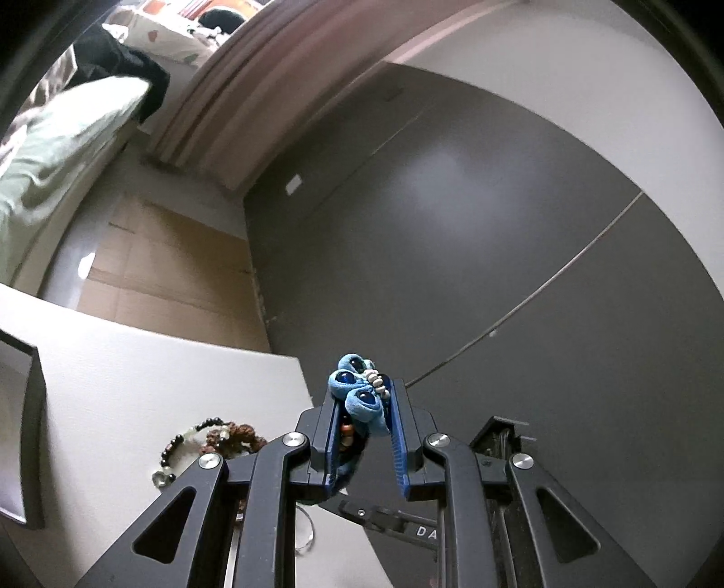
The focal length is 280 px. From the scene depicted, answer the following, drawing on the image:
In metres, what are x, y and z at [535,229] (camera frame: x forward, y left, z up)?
(0.529, -0.392, 0.194)

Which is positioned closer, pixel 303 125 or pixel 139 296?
pixel 139 296

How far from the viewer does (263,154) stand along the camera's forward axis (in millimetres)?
1224

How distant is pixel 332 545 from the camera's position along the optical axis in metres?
0.210

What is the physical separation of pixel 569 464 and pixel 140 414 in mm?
665

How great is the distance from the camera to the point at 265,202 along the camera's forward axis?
1248mm

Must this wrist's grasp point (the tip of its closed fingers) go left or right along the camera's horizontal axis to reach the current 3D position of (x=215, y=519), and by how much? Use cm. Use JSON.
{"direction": "left", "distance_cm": 3.6}

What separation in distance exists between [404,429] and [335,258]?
817 millimetres

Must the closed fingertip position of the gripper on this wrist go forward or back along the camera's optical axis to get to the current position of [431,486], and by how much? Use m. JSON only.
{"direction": "back", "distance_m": 0.066}

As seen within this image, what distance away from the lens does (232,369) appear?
27.4 cm

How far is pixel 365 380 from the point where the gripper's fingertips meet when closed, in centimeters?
2.3

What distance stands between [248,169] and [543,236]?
1410 millimetres

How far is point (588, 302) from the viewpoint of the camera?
434mm

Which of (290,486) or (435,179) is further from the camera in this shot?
(435,179)

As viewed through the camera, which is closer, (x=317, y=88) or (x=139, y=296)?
(x=139, y=296)

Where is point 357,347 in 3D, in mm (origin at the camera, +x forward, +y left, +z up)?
(742, 17, -86)

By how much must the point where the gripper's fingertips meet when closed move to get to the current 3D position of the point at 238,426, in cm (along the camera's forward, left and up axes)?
(10.7, 12.3, -7.4)

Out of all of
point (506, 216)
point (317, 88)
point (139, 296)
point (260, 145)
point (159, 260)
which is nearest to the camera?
point (506, 216)

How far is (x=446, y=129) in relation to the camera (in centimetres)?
73.1

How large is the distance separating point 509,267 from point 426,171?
15.70 inches

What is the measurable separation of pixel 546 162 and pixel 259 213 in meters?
1.230

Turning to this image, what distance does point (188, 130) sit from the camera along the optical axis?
2.969 ft

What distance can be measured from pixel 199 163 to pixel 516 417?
164.5 centimetres

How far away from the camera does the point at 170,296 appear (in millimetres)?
729

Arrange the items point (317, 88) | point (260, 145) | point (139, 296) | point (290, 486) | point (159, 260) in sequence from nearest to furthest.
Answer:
point (290, 486) → point (139, 296) → point (159, 260) → point (317, 88) → point (260, 145)

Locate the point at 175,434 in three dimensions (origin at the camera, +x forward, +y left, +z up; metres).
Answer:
(0.181, 0.161, -0.102)

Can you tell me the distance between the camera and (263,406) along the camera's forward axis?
0.276 metres
